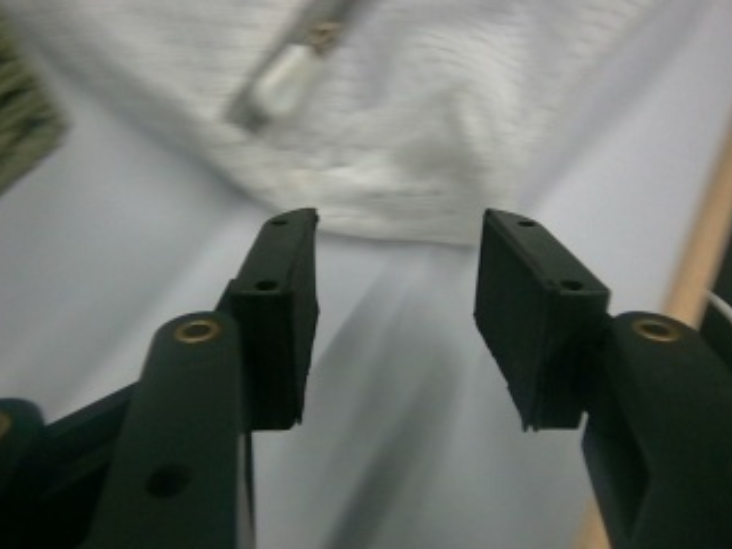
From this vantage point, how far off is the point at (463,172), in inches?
4.5 in
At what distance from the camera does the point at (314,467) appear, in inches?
4.1 in
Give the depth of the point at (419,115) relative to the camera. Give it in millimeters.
117 mm
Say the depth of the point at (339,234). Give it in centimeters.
12.6 cm
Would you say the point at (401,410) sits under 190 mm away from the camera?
yes
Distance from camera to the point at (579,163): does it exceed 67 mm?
yes
